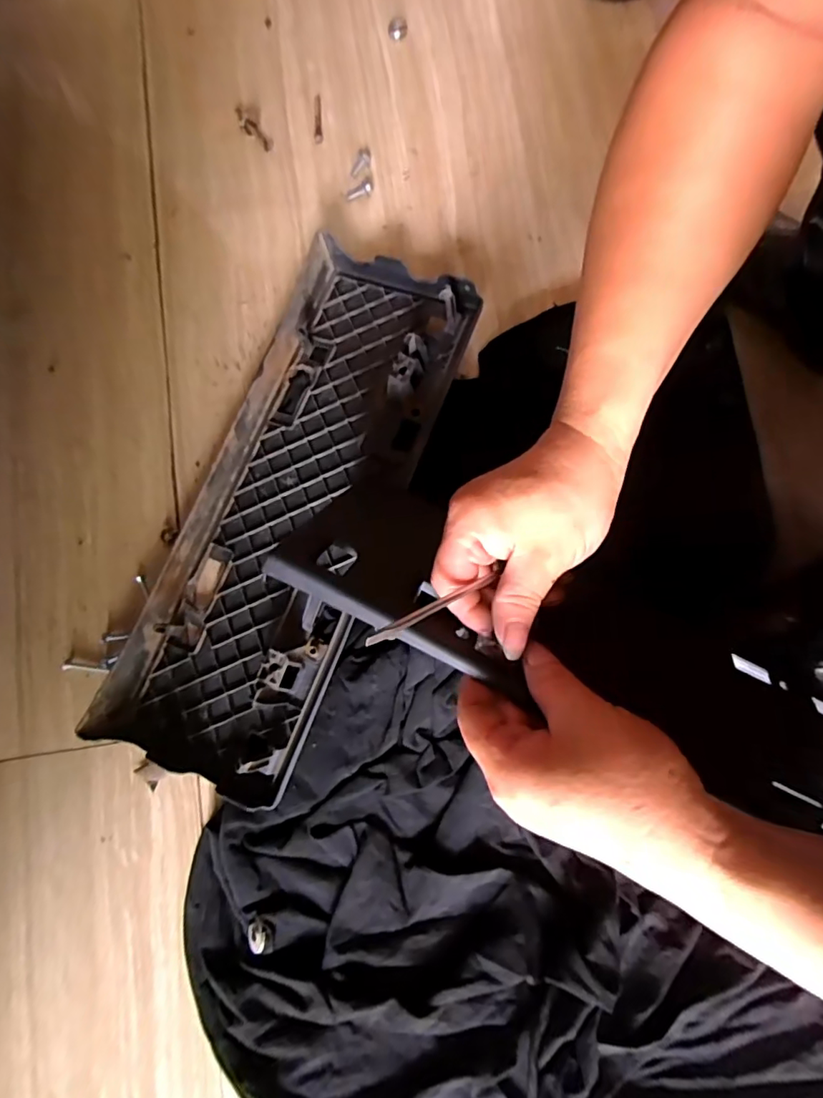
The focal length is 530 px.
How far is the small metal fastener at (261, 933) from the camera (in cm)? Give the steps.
Opposite edges: (259, 916), (259, 955)
Physical size ≈ 2.9 cm
Apparent size = 955 − 916 = 39 px
Distance from the camera = focal length × physical size / apparent size = 530 × 2.9 / 39 = 39.4 cm
